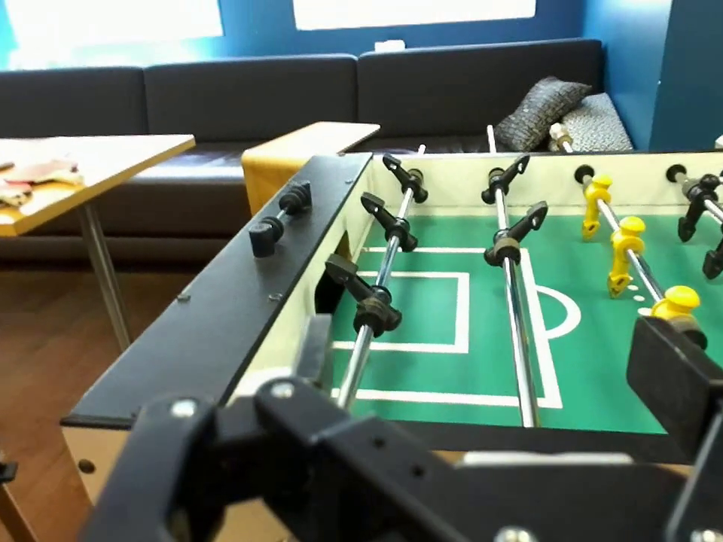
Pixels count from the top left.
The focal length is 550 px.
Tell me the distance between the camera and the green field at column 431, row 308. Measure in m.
0.76

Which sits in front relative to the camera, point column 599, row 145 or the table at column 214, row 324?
table at column 214, row 324

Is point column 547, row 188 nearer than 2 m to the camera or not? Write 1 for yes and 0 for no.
1

